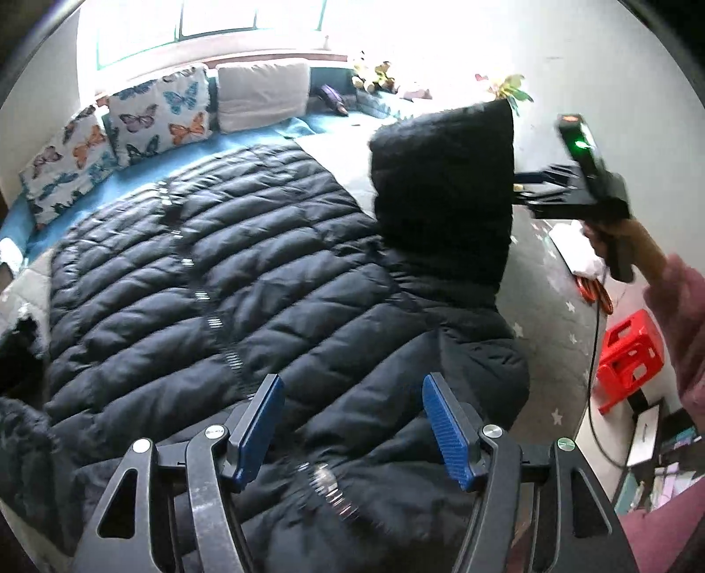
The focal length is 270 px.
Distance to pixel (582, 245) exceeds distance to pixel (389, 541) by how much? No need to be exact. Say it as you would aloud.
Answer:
Twenty-seven centimetres
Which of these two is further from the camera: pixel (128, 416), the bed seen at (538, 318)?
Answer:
The bed seen at (538, 318)
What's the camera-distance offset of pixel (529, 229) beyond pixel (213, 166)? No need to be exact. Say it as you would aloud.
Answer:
Twelve centimetres
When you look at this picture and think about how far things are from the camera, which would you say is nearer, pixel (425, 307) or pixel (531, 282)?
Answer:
Pixel (425, 307)
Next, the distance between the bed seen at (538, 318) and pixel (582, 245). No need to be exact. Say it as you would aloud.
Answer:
Twenty-five centimetres
